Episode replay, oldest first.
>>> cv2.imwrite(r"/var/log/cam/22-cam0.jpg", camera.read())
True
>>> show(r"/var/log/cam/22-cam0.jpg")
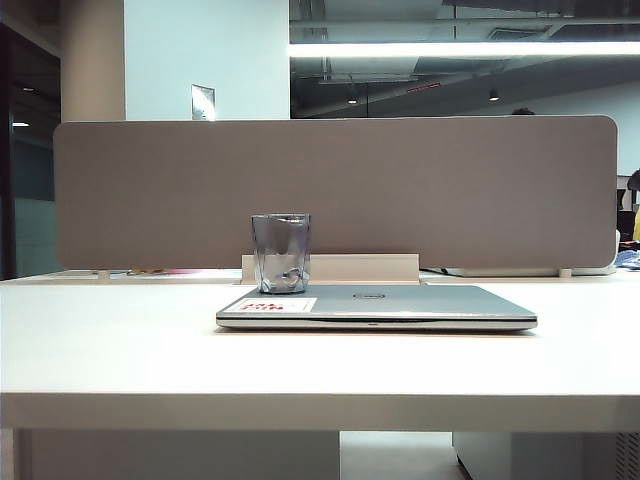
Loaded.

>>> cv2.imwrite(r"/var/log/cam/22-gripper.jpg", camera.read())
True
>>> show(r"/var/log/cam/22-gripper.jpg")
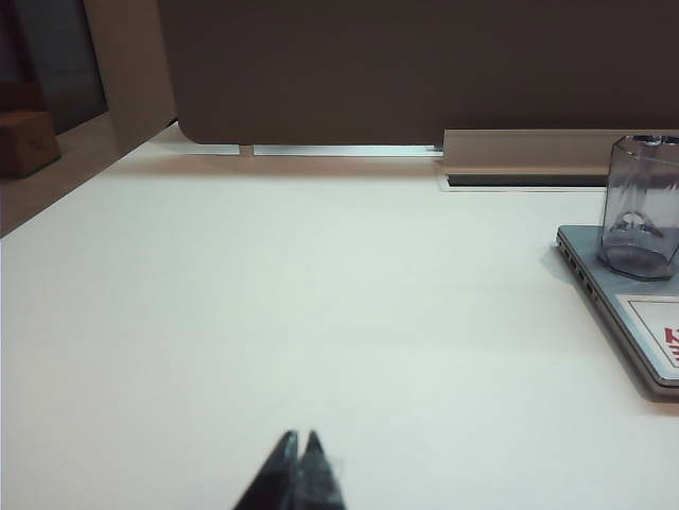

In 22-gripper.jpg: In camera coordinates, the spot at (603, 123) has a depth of 73 centimetres.
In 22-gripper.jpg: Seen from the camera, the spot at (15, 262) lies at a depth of 49 centimetres.
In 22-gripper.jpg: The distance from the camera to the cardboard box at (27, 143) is 262 centimetres.
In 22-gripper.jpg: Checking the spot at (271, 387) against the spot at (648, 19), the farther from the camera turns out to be the spot at (648, 19).
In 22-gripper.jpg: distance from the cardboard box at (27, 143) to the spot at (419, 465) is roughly 303 centimetres
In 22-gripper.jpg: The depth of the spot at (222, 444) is 29 centimetres.
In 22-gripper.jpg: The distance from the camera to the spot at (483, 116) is 73 centimetres.
